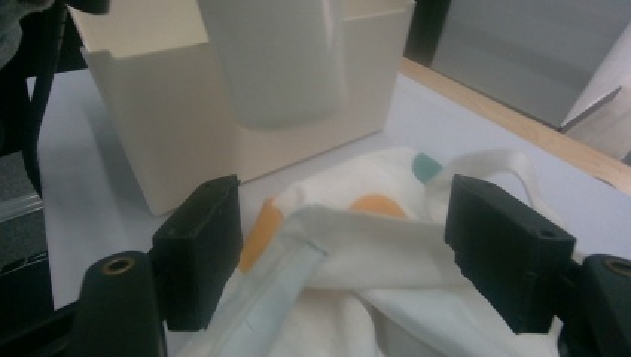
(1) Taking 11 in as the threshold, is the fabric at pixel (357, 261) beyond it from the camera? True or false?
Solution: False.
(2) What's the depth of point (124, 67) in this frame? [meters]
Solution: Roughly 0.198 m from the viewpoint.
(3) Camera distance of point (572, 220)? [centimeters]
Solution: It's about 30.7 cm away.
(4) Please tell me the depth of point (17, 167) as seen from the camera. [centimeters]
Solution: Looks like 129.8 cm.
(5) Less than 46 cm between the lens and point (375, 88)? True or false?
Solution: True.
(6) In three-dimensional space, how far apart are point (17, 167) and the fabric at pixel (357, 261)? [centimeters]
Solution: Looks like 164.7 cm.
